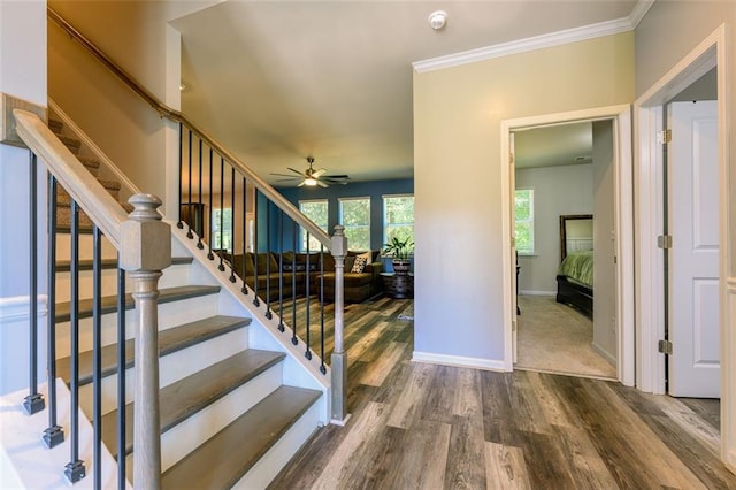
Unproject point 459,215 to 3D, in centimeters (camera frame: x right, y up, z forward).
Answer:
(77, 25, 261)

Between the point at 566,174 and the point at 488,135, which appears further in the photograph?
the point at 566,174

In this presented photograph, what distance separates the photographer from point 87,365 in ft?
3.79

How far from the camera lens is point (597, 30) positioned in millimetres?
2234

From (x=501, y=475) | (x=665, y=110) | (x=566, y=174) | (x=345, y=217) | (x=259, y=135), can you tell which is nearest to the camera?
(x=501, y=475)

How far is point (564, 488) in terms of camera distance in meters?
1.27

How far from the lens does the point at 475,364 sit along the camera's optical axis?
252 centimetres

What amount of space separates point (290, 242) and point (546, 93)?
22.2 feet

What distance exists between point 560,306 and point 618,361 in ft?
9.45

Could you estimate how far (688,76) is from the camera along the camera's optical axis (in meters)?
1.73

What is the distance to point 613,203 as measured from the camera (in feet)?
8.03

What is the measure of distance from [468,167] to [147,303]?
2.44 metres

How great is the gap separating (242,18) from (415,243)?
212 cm

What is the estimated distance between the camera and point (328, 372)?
72.4 inches

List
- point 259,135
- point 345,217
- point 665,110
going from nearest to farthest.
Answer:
1. point 665,110
2. point 259,135
3. point 345,217

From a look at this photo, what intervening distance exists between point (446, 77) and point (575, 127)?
246 centimetres

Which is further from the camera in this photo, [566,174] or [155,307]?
[566,174]

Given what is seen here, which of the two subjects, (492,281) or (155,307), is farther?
(492,281)

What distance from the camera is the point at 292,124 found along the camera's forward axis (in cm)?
412

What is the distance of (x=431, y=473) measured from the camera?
4.48ft

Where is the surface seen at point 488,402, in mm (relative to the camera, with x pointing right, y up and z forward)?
(767, -1002, 1978)

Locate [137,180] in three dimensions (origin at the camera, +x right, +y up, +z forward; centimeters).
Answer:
(-176, 49, 236)

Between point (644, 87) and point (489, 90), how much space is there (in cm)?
99
